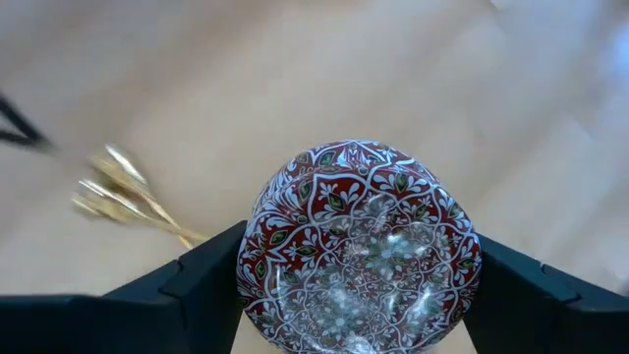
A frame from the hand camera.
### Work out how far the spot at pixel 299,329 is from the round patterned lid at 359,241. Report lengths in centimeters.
2.9 cm

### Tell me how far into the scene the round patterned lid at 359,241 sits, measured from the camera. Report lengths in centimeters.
7.8 cm

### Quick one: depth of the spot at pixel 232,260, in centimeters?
8.2 cm

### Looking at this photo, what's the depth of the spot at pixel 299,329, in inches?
3.3 in

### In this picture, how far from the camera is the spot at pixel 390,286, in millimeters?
82 mm

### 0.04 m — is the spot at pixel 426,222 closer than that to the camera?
no

